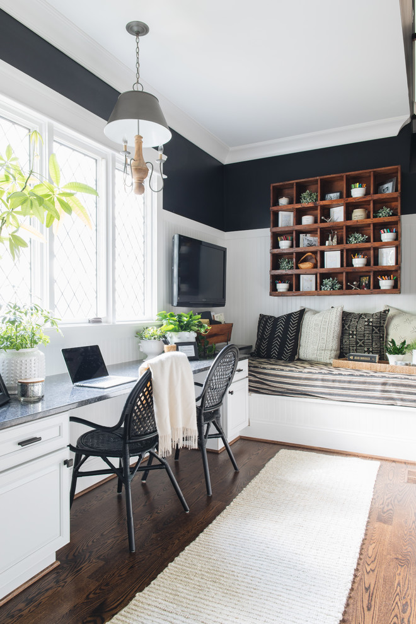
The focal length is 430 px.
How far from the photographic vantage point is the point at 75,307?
2.84m

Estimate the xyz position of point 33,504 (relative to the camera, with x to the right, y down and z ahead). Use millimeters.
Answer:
(-688, 758, 1695)

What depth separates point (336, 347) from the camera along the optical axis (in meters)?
3.97

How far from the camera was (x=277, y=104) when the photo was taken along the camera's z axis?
12.1 feet

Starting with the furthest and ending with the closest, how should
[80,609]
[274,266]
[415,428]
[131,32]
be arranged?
[274,266]
[415,428]
[131,32]
[80,609]

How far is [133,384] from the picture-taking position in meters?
2.31

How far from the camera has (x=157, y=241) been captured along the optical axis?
3.61 metres

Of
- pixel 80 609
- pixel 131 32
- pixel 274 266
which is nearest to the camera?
pixel 80 609

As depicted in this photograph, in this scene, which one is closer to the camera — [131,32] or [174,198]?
[131,32]

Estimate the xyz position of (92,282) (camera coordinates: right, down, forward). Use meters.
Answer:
(-0.80, -0.21, 2.99)

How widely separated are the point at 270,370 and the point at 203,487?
128 centimetres

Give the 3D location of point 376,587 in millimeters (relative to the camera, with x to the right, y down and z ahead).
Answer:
(699, 1143, 1786)

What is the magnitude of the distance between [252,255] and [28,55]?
2924mm

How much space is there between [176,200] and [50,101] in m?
1.56

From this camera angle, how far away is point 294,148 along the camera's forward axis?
4.50 meters

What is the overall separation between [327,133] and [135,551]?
3.98 metres

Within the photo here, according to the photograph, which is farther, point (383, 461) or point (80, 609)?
point (383, 461)

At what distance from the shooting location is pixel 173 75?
3.18 metres

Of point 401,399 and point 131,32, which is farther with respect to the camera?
point 401,399

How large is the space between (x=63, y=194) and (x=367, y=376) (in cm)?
260

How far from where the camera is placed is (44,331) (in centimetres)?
246

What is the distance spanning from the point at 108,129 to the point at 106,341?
1.38 meters

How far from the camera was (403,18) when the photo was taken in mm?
2354
